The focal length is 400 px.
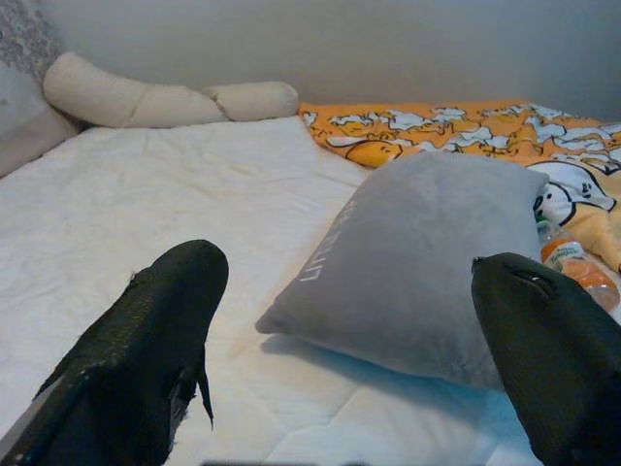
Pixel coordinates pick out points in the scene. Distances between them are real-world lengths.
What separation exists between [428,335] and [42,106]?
1.244 meters

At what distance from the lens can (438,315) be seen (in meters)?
0.319

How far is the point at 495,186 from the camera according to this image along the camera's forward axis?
1.473 ft

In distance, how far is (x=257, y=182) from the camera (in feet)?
2.723

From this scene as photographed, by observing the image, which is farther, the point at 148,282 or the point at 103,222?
the point at 103,222

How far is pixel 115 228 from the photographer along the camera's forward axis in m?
0.662

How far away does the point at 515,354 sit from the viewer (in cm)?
8.0

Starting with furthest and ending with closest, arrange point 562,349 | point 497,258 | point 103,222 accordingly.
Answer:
point 103,222 > point 497,258 > point 562,349

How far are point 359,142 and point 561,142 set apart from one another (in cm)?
52.5

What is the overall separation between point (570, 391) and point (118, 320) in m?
0.075

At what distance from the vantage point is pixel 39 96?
3.666 ft

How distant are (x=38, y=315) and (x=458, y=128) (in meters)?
1.050

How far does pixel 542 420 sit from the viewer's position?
0.072 metres

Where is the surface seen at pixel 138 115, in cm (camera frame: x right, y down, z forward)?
(-53.0, -36.3, 120.6)

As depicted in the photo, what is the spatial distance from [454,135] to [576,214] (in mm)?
528

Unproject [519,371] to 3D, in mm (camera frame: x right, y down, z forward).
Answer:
(41, 27, 79)

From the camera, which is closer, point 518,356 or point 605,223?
point 518,356

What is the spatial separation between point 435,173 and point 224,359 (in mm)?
316

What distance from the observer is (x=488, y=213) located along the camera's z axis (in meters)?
0.398

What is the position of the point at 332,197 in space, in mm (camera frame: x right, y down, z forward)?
(37, -70, 758)

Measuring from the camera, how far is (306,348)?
1.345 feet

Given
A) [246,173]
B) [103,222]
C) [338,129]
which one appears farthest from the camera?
[338,129]
